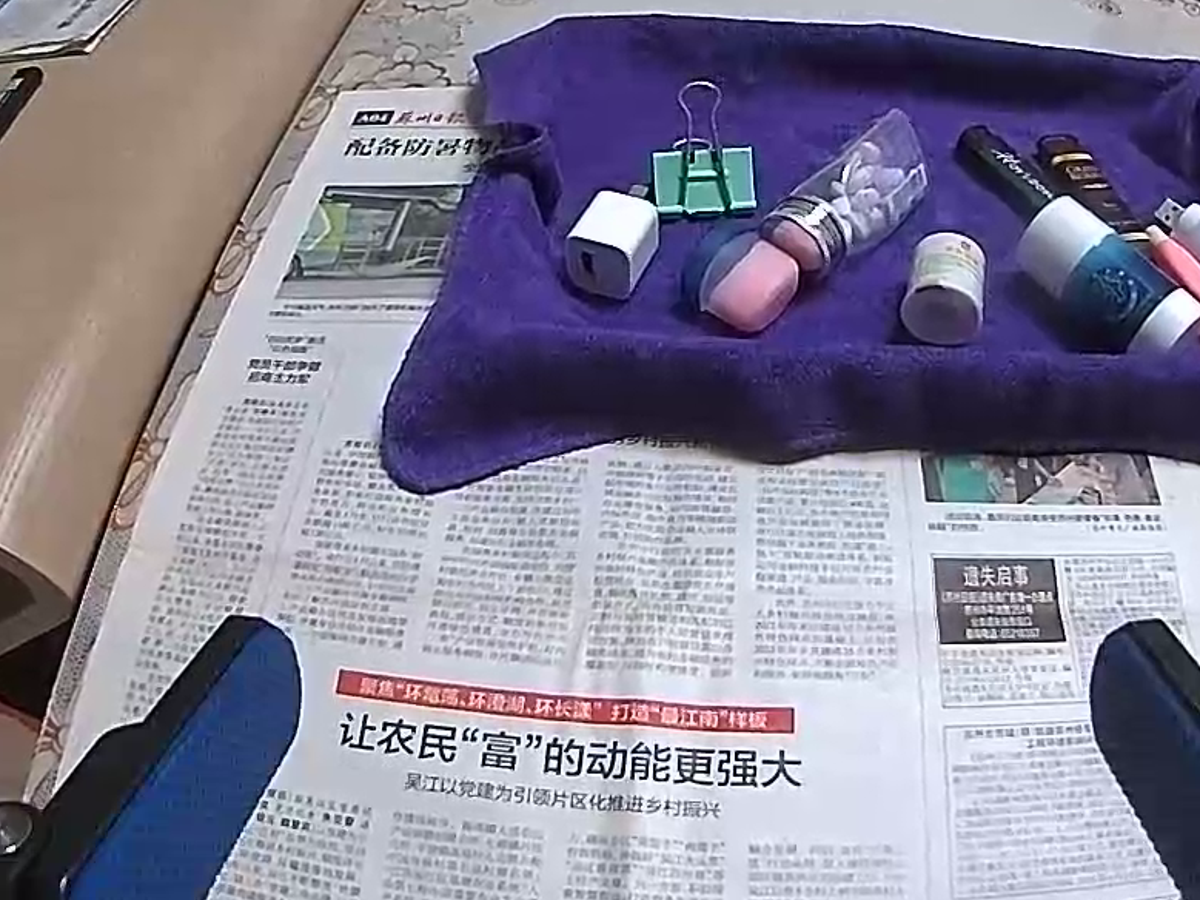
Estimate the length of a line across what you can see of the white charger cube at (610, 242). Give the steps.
Physical span ~ 4.1 cm
Edge pixels: (586, 292), (635, 194)
Span in pixels = sqrt((635 - 586)**2 + (292 - 194)**2) = 110 px
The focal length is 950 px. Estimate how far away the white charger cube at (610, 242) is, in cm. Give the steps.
Distance = focal length * physical span / span in pixels = 950 * 4.1 / 110 = 35.4 cm
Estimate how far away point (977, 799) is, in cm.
23.9
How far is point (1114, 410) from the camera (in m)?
0.302
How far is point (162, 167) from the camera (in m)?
0.353
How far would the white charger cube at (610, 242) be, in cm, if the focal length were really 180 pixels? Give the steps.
Distance = focal length * physical span / span in pixels = 180 * 4.1 / 110 = 6.7 cm
